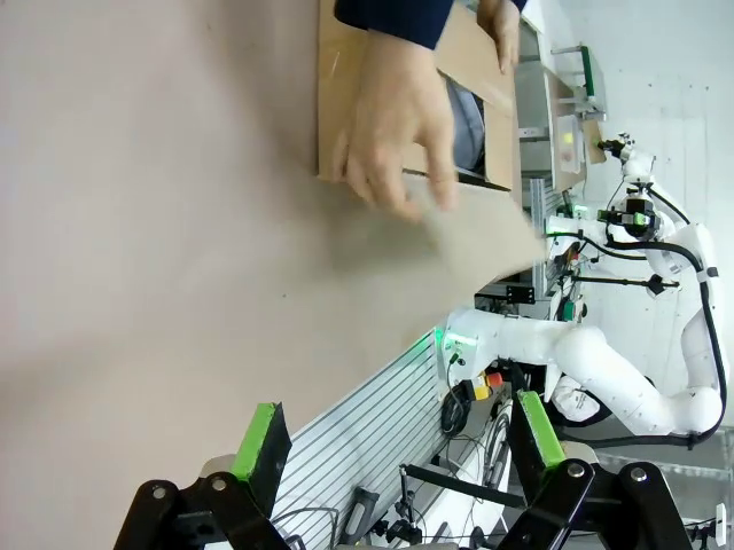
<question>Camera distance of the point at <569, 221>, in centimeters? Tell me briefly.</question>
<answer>The z-distance from the camera to the point at <569, 221> is 181.6 cm.</answer>
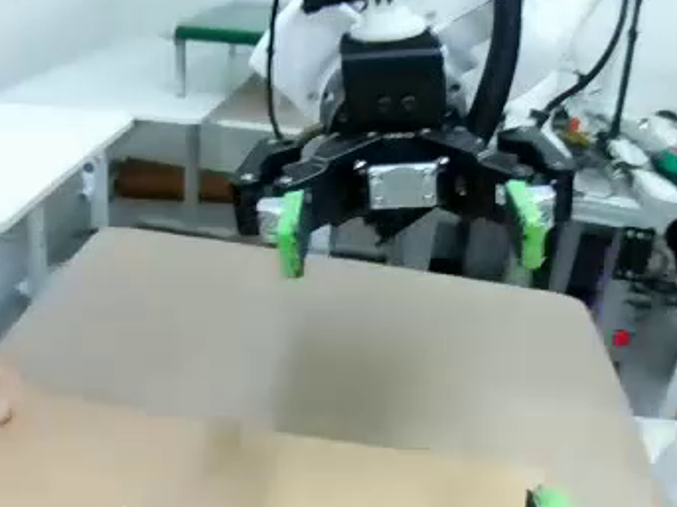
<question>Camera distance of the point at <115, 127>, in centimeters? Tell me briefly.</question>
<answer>The z-distance from the camera to the point at <115, 127> is 125.1 cm.</answer>
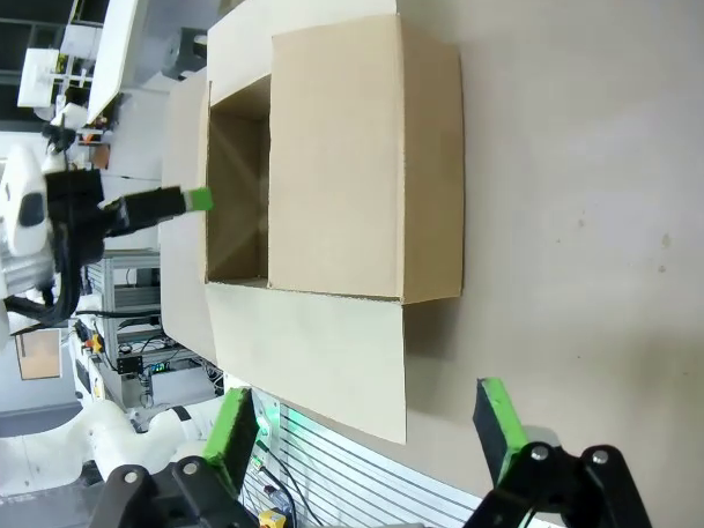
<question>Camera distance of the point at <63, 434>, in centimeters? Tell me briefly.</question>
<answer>The z-distance from the camera to the point at <63, 434> is 60.4 cm.</answer>
